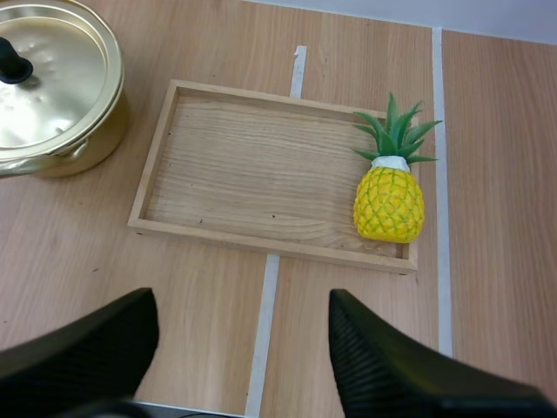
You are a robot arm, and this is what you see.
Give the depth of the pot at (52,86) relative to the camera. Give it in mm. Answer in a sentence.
Looking through the camera, the pot at (52,86) is about 281 millimetres away.
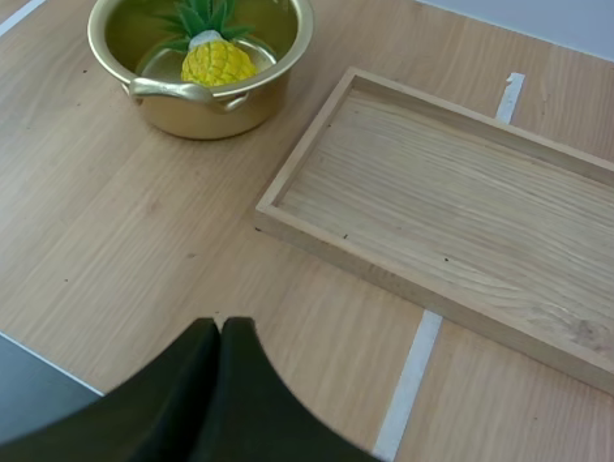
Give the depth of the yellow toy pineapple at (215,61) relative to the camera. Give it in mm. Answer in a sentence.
Looking through the camera, the yellow toy pineapple at (215,61) is about 361 millimetres away.
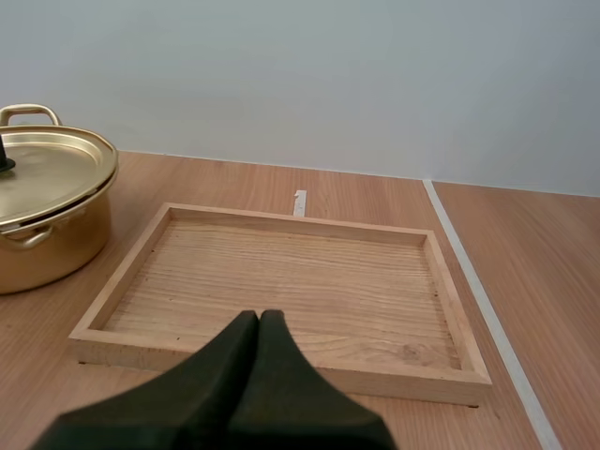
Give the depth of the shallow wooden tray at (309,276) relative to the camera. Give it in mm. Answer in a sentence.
Looking through the camera, the shallow wooden tray at (309,276) is about 307 millimetres away.
